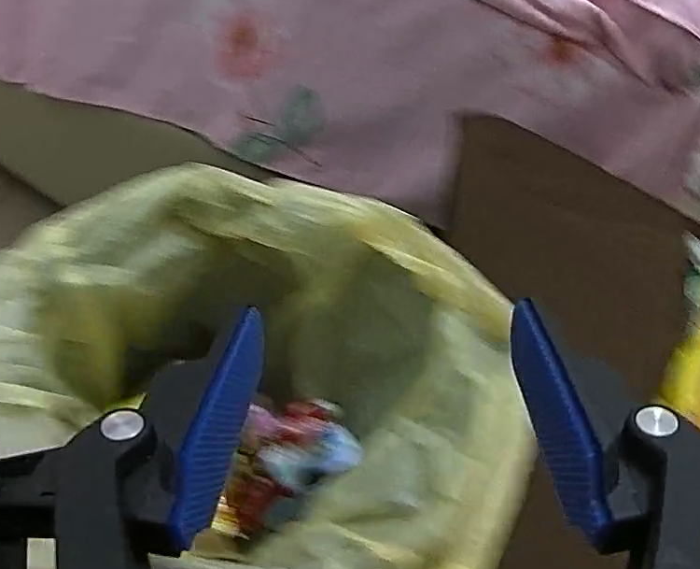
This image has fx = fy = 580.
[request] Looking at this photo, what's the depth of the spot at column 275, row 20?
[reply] Around 526 mm.
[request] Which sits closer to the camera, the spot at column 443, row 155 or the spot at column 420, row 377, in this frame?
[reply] The spot at column 420, row 377.
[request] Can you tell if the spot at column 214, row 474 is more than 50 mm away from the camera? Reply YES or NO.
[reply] YES.
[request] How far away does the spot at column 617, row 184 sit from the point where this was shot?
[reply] Around 450 mm.
